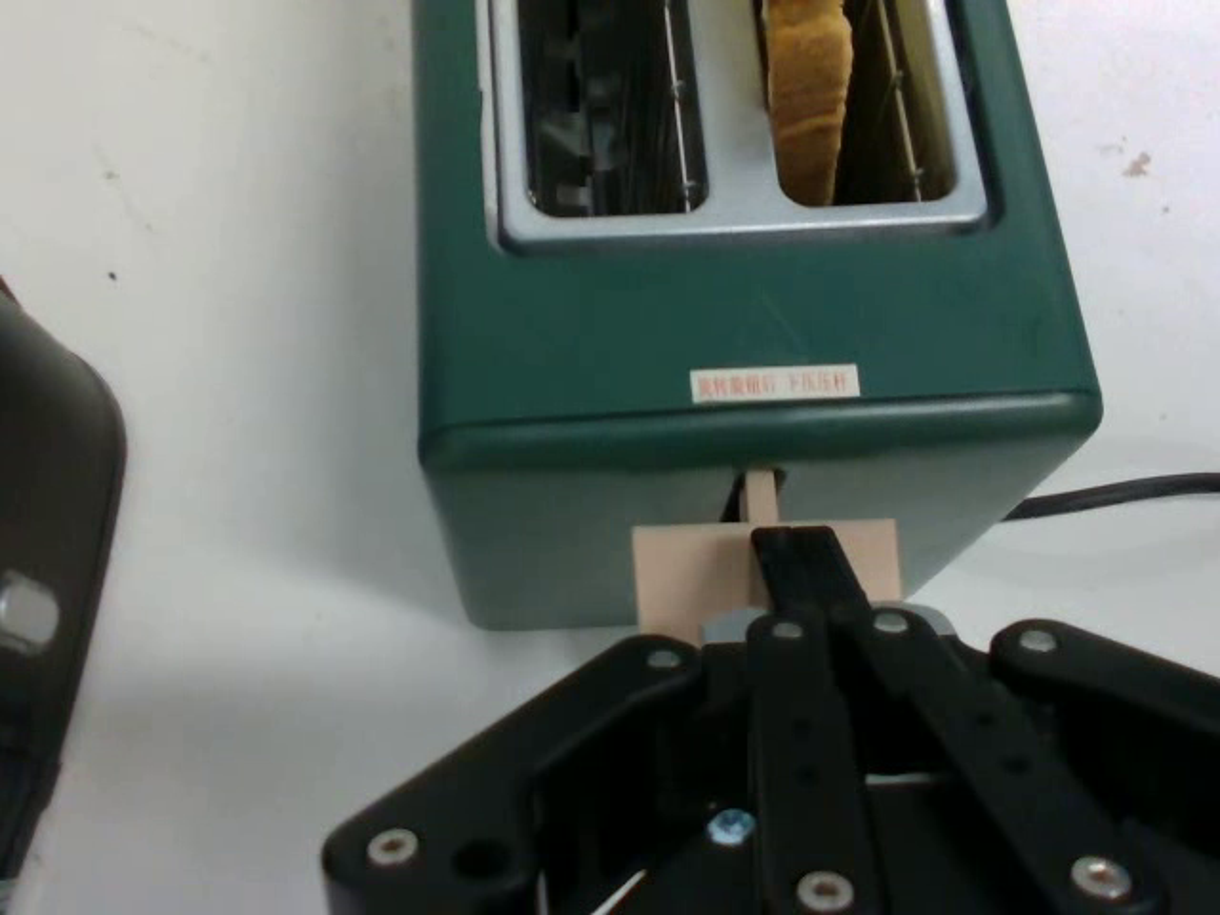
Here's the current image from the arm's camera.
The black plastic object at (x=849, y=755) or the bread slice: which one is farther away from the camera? The bread slice
